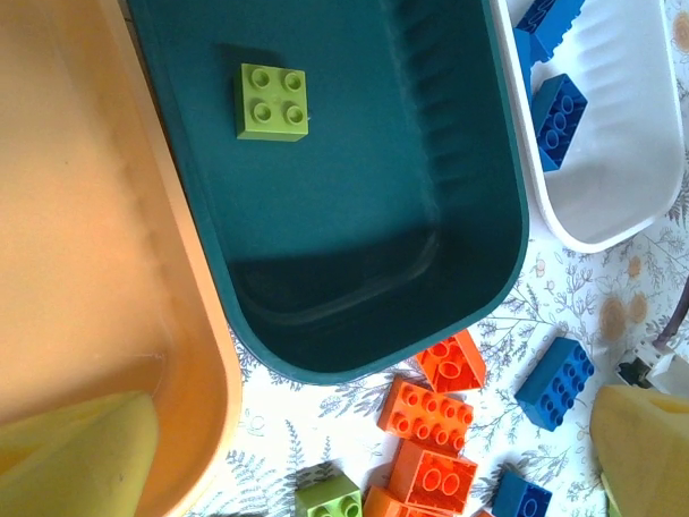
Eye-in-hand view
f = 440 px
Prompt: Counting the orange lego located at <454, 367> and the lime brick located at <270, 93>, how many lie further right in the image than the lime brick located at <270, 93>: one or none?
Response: one

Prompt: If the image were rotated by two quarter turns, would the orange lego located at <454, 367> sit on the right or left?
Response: left

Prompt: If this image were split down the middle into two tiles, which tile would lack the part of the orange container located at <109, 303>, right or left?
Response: right

